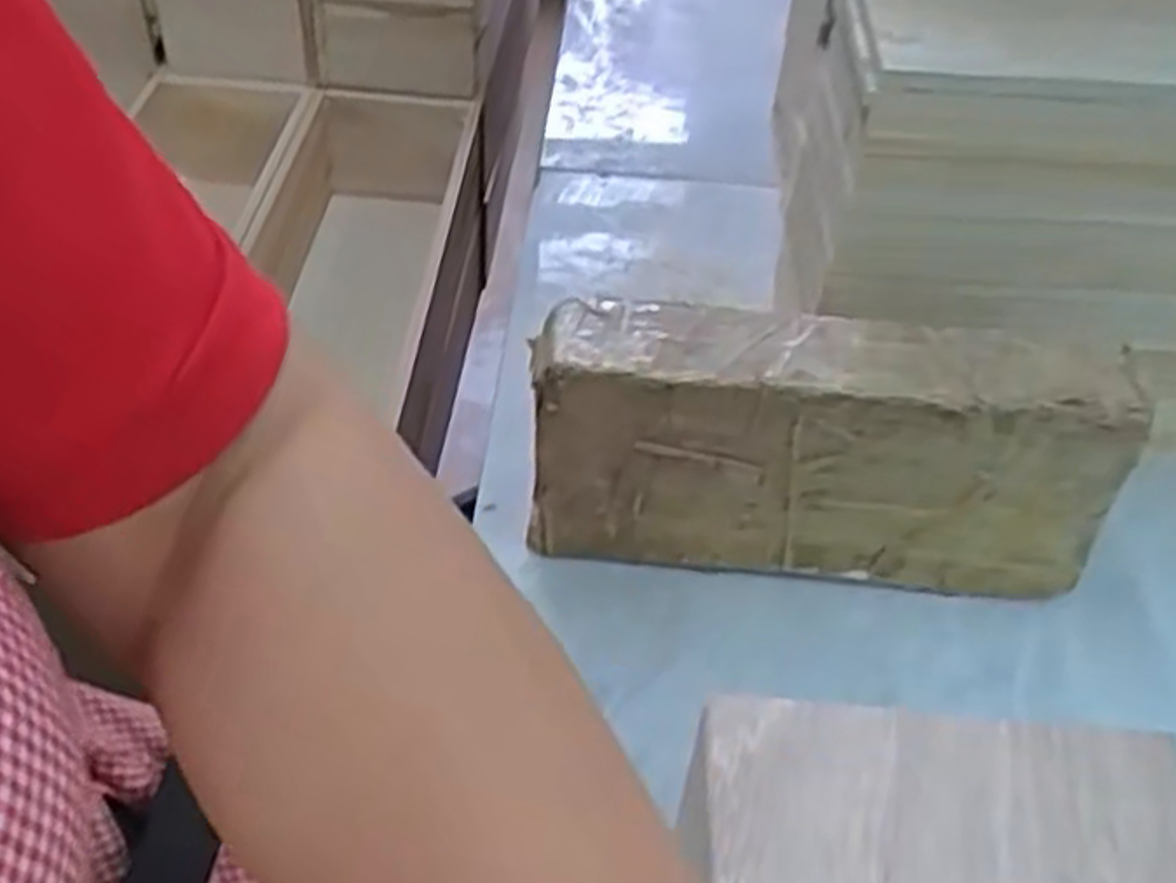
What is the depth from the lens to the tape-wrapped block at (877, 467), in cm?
43.8
